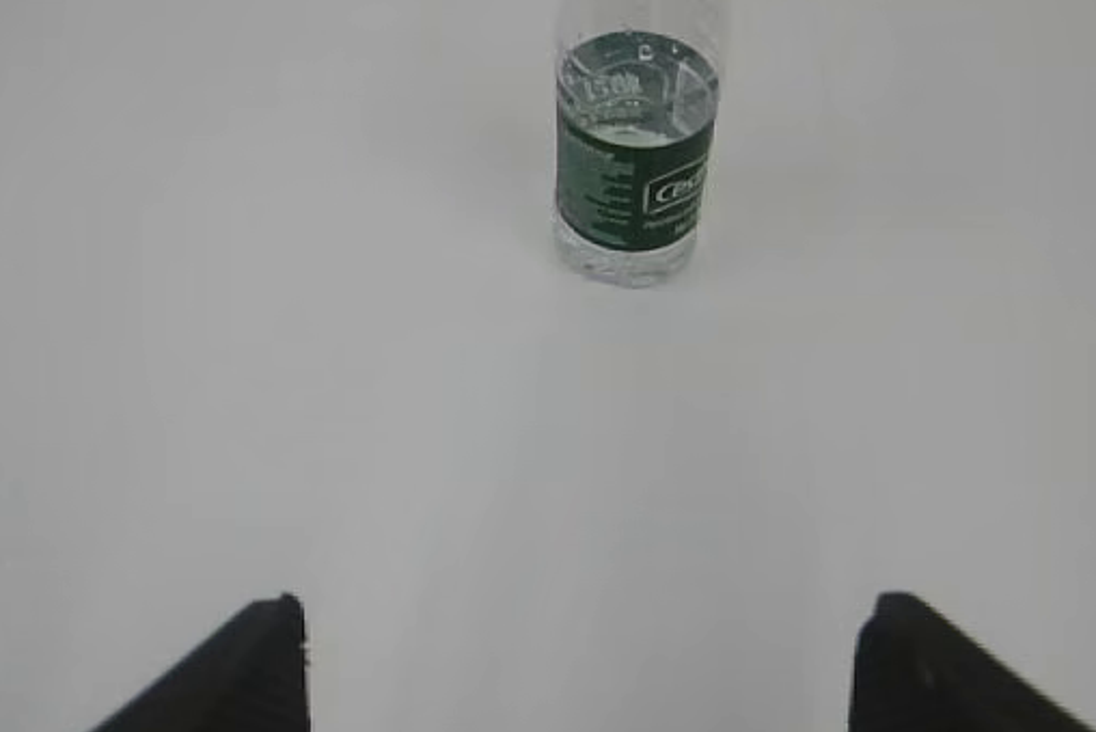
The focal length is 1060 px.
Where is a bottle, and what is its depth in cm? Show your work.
Location: (635, 134)
Endpoints: (555, 107), (717, 107)
Size in pixels = 717 - 555 = 162 px
Physical size ≈ 5.6 cm
Distance from the camera = focal length * physical size / size in pixels = 1060 * 5.6 / 162 = 36.6 cm
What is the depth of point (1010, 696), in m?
0.09
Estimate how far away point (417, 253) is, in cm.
43.5
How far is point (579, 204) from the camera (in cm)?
39.4
